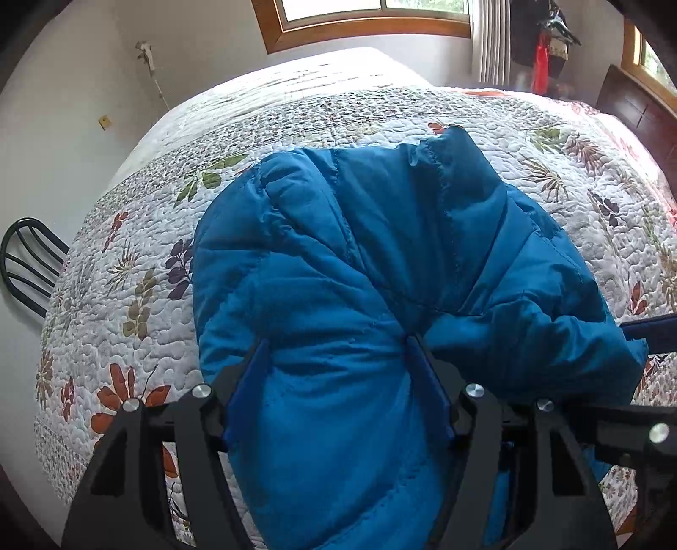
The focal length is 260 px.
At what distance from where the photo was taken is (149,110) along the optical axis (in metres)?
1.153

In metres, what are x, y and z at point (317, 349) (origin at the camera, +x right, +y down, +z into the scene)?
(-0.010, 0.031, 0.110)

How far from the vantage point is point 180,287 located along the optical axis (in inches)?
9.40

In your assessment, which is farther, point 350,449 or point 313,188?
point 313,188

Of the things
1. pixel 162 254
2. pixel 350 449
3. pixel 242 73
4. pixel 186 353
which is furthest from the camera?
pixel 242 73

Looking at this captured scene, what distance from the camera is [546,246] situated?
0.094 m

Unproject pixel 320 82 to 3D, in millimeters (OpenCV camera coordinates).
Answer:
(-50, -485, 511)

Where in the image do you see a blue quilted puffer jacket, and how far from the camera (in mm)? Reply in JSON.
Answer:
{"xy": [360, 233], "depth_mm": 130}

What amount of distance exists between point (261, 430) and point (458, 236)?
0.123 metres

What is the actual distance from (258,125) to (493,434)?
1.711 feet

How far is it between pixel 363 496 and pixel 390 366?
0.059m

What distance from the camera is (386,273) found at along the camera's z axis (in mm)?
124

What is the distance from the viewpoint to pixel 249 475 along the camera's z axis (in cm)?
8.2

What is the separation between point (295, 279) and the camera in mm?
121

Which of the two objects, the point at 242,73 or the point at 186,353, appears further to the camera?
the point at 242,73

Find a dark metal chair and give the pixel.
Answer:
[30,262]

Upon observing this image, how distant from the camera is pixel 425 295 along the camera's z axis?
0.118m

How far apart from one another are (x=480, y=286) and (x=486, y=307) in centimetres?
1.0

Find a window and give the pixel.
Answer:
(372, 16)

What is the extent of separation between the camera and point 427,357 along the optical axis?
94 mm

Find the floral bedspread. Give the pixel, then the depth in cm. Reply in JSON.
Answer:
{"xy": [126, 275], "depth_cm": 27.0}

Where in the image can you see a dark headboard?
[635,110]
